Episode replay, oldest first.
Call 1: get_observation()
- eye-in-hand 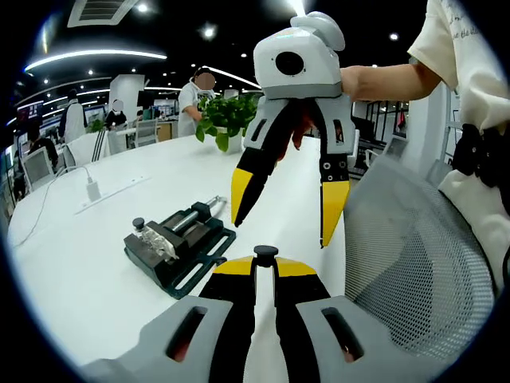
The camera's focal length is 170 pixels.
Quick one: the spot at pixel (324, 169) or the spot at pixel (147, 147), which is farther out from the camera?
The spot at pixel (147, 147) is the more distant one.
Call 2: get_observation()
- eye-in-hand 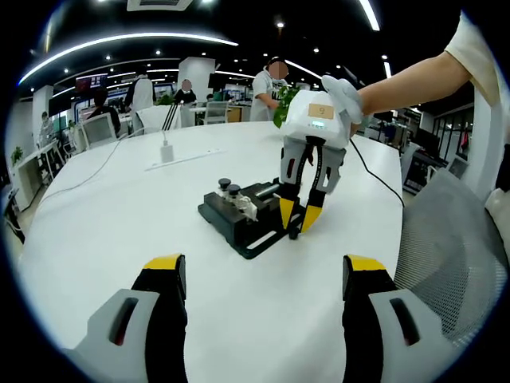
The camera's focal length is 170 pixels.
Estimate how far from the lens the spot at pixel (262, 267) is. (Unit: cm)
Around 19.0 cm.
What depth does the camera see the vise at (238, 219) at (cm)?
About 20.1 cm.
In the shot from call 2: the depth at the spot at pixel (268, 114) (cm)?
It's 153.9 cm away.
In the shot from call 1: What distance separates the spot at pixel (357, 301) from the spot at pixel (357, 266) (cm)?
Looks like 6.5 cm.
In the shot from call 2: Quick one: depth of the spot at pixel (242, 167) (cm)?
Around 46.8 cm.
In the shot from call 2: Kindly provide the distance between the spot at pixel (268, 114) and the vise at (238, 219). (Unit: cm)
approx 152.7 cm
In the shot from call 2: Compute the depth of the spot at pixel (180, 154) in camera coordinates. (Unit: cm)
Close to 53.3 cm.
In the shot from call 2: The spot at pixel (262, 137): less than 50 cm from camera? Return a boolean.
false
